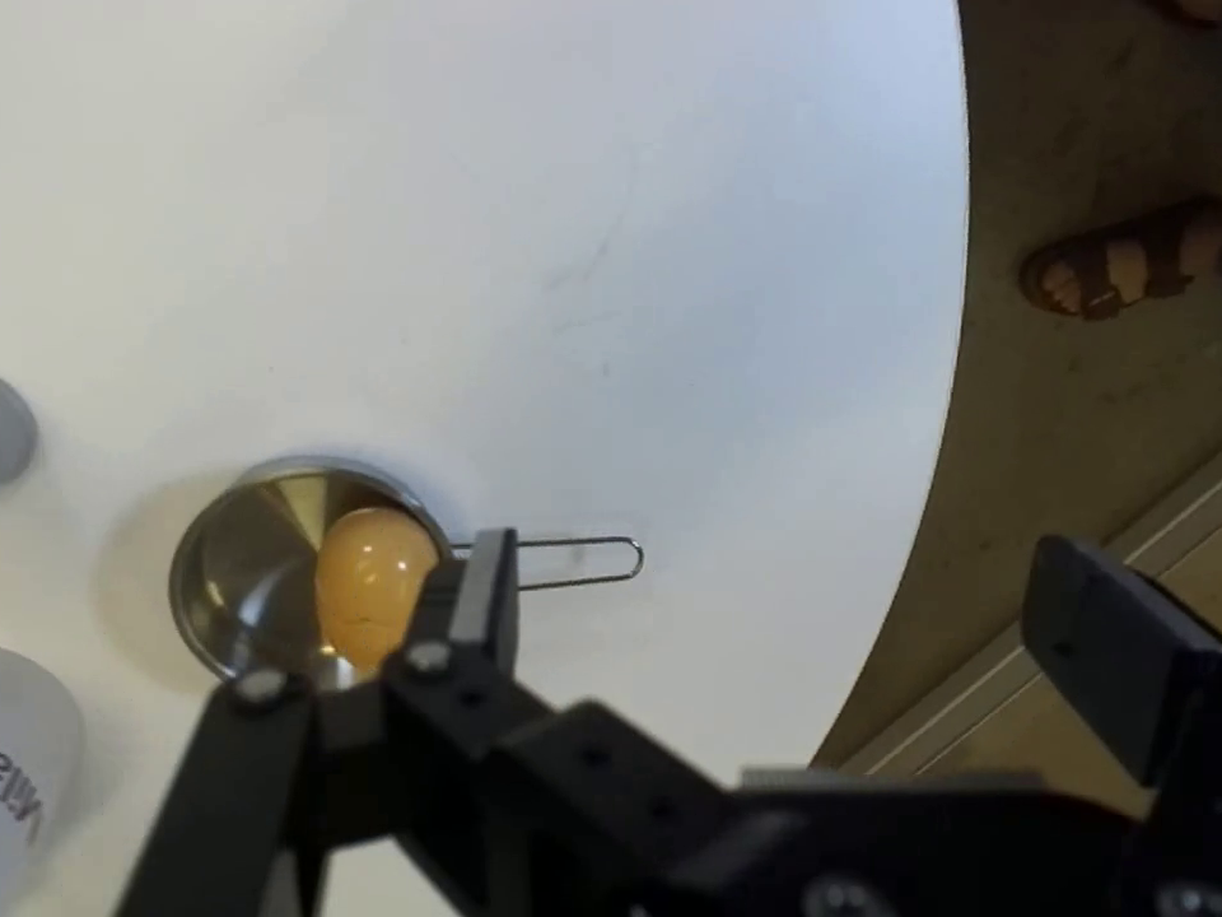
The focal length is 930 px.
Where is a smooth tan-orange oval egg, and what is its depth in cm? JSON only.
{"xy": [367, 580], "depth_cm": 31.3}
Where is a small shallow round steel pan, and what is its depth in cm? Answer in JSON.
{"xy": [256, 573], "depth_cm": 33.8}
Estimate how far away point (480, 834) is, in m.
0.103
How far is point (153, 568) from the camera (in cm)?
33.8
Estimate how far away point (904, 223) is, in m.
0.326
